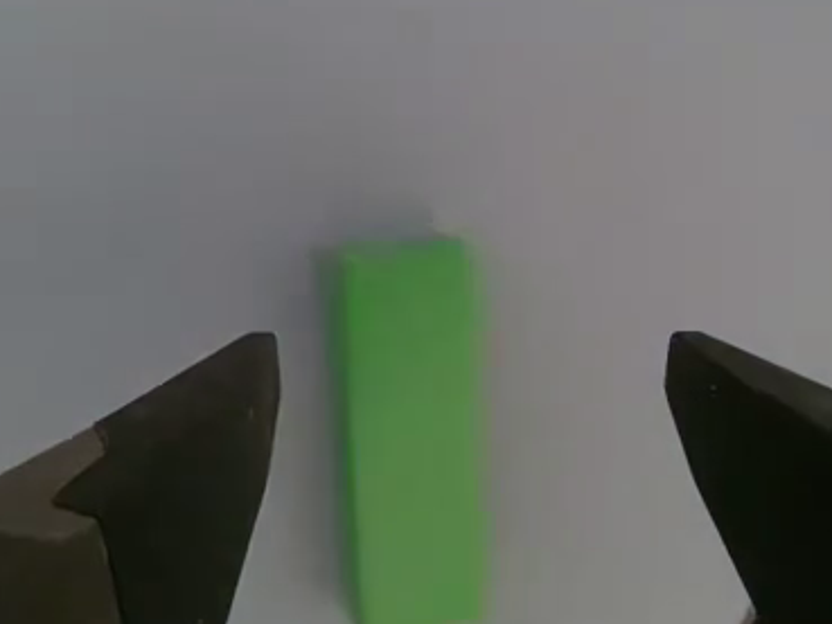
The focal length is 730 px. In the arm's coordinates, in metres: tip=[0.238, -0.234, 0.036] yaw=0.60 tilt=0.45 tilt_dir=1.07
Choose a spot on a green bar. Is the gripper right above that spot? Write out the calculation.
Green bar: at (409, 433)
Spot straight below the gripper: (391, 317)
Error right in the image ≈ 0.004 m
Error up in the image ≈ -0.024 m
Image right, in the arm's axes = (cos(yaw), sin(yaw)) = (cos(0.60), sin(0.60)) = (0.825, 0.565)
Image up, in the arm's axes = (-sin(yaw), cos(yaw)) = (-0.565, 0.825)
Move = error right * image right + error up * image up = 0.004 * (0.825, 0.565) + (-0.024) * (-0.565, 0.825) = (0.017, -0.018) m
New position = tip + move = (0.238, -0.234) + (0.017, -0.018) = (0.255, -0.252) m
Length of the move = sqrt(0.017^2 + (-0.018)^2) = 0.025 m
Lined up (within 0.02 m)? 0.025 >= 0.02, so no
